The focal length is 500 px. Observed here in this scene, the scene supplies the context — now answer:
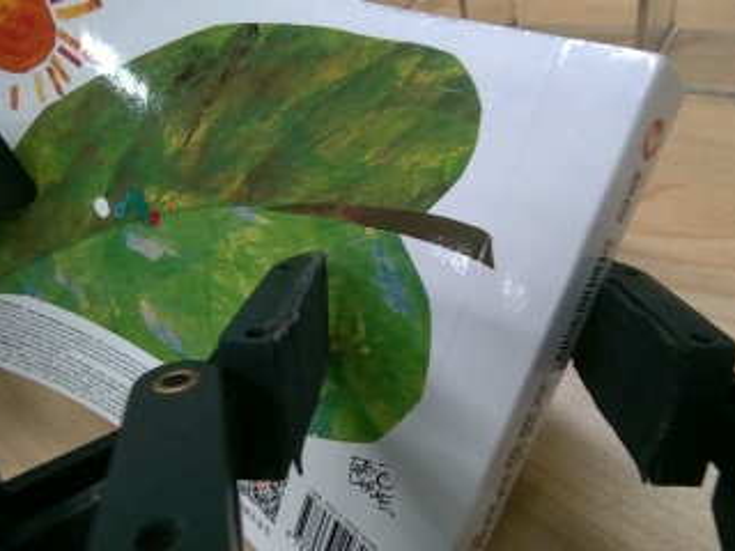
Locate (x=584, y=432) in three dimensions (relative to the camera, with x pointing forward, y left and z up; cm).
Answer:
(12.8, -5.8, -4.2)

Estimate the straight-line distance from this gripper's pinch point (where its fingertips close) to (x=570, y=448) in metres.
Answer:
0.055

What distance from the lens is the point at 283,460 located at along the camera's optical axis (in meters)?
0.073

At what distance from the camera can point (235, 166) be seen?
0.358ft

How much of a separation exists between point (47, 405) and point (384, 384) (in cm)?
17.2

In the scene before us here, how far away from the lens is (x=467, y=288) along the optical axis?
0.276 ft

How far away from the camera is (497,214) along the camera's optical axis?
0.269 feet

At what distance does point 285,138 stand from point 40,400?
17.1 centimetres

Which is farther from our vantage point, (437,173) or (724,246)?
(724,246)

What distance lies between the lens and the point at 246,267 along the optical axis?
0.107m

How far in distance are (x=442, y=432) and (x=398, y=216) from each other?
0.128 ft

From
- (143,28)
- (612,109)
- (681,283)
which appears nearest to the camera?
(612,109)

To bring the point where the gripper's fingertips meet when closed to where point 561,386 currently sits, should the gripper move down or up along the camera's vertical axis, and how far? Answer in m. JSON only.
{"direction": "down", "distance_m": 0.025}

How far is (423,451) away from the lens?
0.289 feet

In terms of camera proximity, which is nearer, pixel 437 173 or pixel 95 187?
pixel 437 173

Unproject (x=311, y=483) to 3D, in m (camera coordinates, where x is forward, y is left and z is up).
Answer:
(0.099, 0.011, -0.041)

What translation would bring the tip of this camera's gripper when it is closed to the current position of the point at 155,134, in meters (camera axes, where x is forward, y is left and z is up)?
(0.012, 0.069, 0.040)

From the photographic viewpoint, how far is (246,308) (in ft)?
0.252

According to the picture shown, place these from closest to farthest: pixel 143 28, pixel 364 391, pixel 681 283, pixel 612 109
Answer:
pixel 612 109, pixel 364 391, pixel 143 28, pixel 681 283

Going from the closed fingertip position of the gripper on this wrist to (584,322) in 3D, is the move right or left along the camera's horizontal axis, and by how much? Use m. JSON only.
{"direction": "right", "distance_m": 0.019}

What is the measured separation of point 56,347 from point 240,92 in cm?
9.5

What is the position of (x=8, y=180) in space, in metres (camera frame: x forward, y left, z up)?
(0.140, 0.095, 0.025)

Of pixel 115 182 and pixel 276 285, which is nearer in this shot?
pixel 276 285

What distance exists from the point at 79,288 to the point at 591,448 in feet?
0.483

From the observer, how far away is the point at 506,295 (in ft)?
0.265

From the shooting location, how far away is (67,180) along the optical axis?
0.146 m

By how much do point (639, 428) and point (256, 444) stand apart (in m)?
0.057
